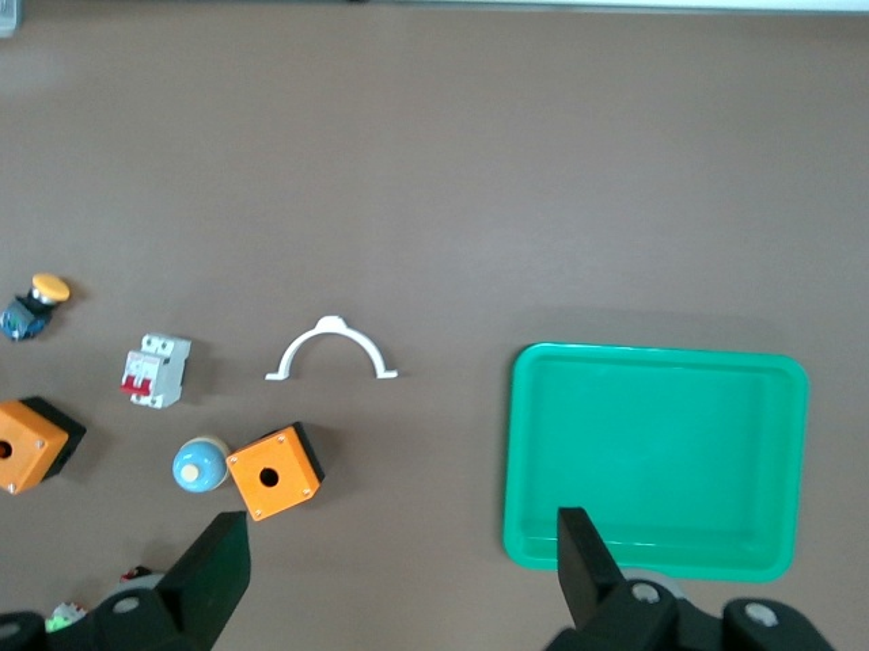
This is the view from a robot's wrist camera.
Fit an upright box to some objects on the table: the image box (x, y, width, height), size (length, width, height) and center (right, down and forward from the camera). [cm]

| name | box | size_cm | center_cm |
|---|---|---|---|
| white circuit breaker | [121, 334, 70, 76] | [7.9, 4.6, 6.7] | [-31.1, 5.0, 59.6] |
| blue round knob | [172, 437, 57, 55] | [5.5, 5.5, 4.1] | [-26.9, 16.1, 61.3] |
| white plastic handle | [265, 316, 133, 65] | [14.7, 7.1, 1.8] | [-11.8, 2.5, 61.4] |

